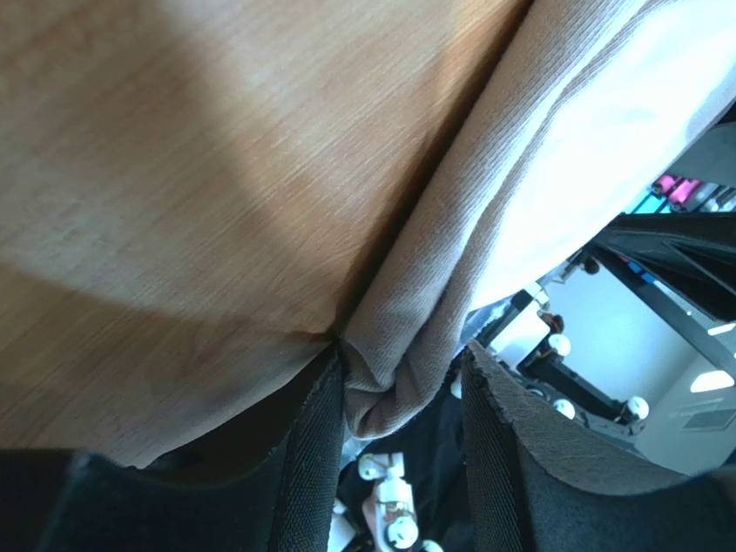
Question: Depth reading at the surface at (192, 287)? Tell me briefly.
Answer: From where the picture was taken, the surface at (192, 287) is about 6.5 cm away.

Question: Depth reading at the surface at (732, 428)? Tell me briefly.
Answer: From where the picture was taken, the surface at (732, 428) is about 361.4 cm away.

Question: Depth reading at the surface at (336, 122)? Tell me briefly.
Answer: From where the picture was taken, the surface at (336, 122) is about 6.1 cm away.

Question: Depth reading at the surface at (441, 339)? Tell me briefly.
Answer: From where the picture was taken, the surface at (441, 339) is about 12.0 cm away.

Question: Depth reading at the surface at (422, 428)? Tell me briefly.
Answer: From where the picture was taken, the surface at (422, 428) is about 99.1 cm away.

Question: Depth reading at the surface at (2, 299)? Tell me briefly.
Answer: From where the picture was taken, the surface at (2, 299) is about 4.4 cm away.

Question: Estimate, in the real 3D scene, the distance from the surface at (192, 287) to the surface at (422, 428). Tell me briefly.
Answer: Straight-line distance, the surface at (192, 287) to the surface at (422, 428): 97.1 cm.

Question: What's the camera depth reading for the surface at (635, 334)? Tell me briefly.
Answer: Relative to the camera, the surface at (635, 334) sits at a depth of 386.2 cm.

